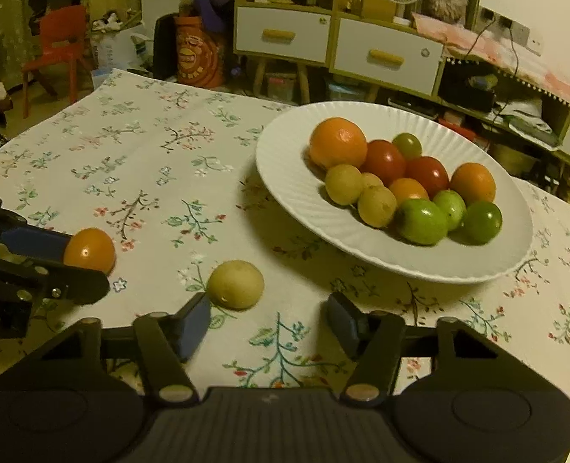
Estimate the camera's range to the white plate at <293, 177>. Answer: roughly 19.8 cm
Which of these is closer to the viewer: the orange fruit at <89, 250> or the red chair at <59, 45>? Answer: the orange fruit
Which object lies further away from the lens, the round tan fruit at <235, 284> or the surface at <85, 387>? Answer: the round tan fruit at <235, 284>
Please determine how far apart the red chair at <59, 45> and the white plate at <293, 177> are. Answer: roughly 171.1 cm
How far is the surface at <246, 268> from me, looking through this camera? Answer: roughly 15.6 cm
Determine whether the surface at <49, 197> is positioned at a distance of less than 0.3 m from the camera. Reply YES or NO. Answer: YES
